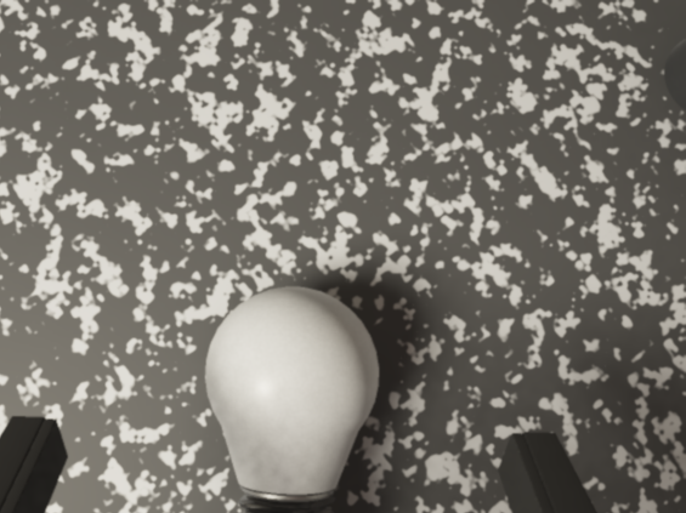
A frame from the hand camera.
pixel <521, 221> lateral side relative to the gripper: right
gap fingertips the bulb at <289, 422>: 2.1 centimetres
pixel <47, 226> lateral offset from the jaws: left 7.8 centimetres
